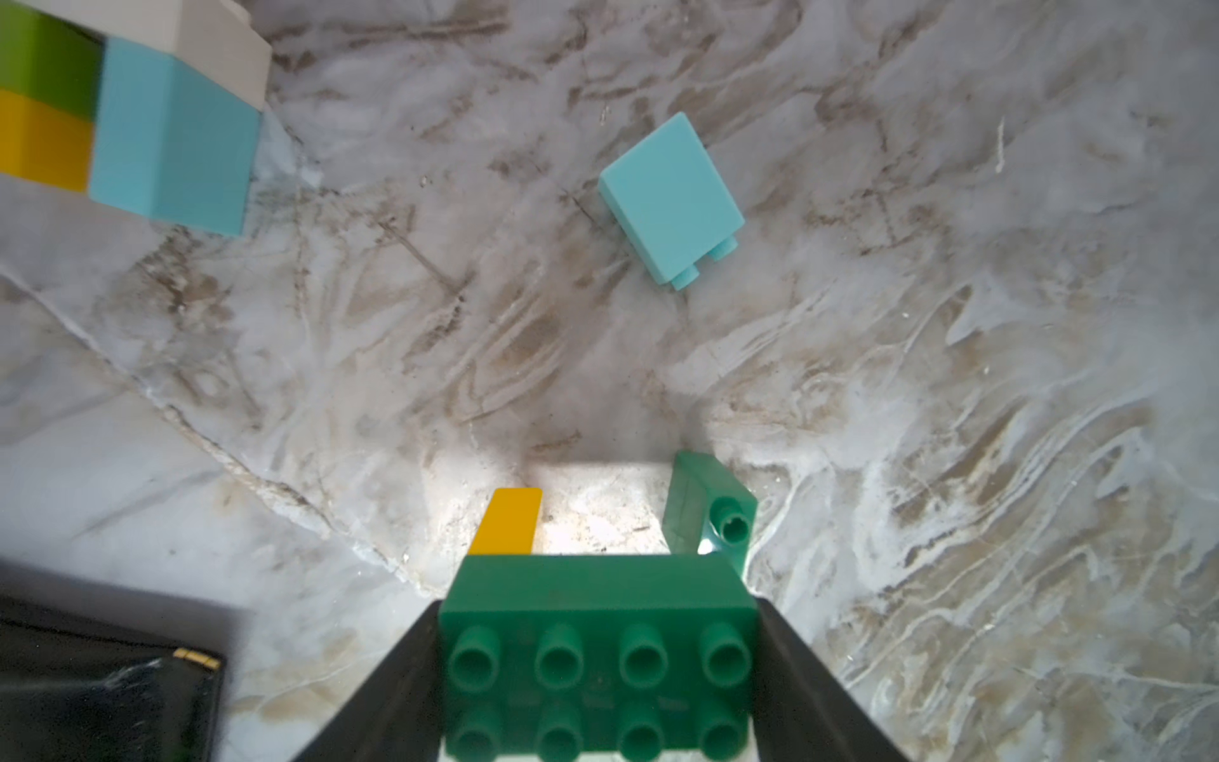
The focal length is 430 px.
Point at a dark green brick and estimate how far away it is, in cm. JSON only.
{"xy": [599, 652], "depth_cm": 7.8}
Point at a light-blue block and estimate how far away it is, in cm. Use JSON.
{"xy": [666, 194], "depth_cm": 13.5}
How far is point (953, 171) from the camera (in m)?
0.155
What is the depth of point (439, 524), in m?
0.159
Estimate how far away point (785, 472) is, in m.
0.166
